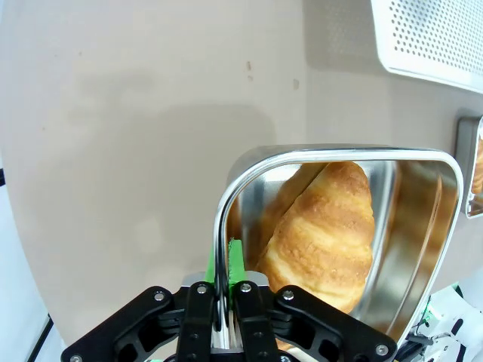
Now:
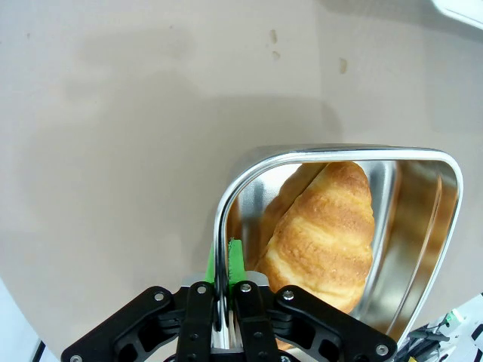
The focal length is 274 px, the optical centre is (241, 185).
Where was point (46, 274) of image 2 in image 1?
[68, 242]
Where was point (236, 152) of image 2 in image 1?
[224, 142]
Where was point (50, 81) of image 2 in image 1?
[96, 87]
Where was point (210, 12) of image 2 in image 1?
[208, 49]
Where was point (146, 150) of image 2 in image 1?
[163, 139]
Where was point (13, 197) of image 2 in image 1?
[52, 173]
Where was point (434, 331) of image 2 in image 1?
[414, 332]
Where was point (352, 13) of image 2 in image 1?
[302, 48]
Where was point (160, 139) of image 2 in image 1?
[173, 131]
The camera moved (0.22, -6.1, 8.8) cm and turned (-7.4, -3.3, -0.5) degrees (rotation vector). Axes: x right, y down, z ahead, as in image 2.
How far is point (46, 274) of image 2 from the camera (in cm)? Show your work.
Same point in image 1: (68, 242)
Lens distortion: too large to triangulate
Estimated depth ≈ 22.1 cm
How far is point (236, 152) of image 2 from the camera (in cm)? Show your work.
Same point in image 1: (224, 142)
Lens distortion: small
Without the rotation = (224, 142) rotated by (7.4, 3.3, 0.5) degrees = (240, 105)
Disparity in y = 105 - 152 = -47 px
Pixels from centre = 105 - 185 = -80 px
Depth = (focal length * move down - pixels from centre * move ahead) / disparity = (274 * (-6.1) - (-80) * 8.8) / (-47) = (-1671.4 - (-704)) / (-47) = -967.4 / (-47) = 20.6 cm
